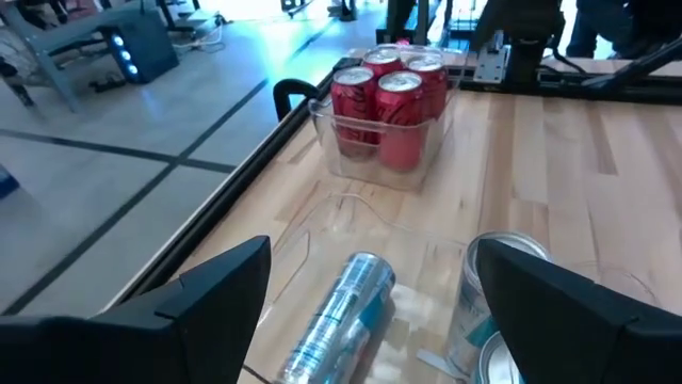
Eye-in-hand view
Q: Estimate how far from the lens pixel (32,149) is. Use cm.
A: 243.9 cm
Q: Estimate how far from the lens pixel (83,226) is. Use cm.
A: 178.5 cm
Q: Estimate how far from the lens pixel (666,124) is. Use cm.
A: 53.0 cm
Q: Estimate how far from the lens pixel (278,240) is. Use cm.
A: 43.0 cm
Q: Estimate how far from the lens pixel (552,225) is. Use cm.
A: 40.5 cm
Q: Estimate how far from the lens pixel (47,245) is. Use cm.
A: 170.6 cm
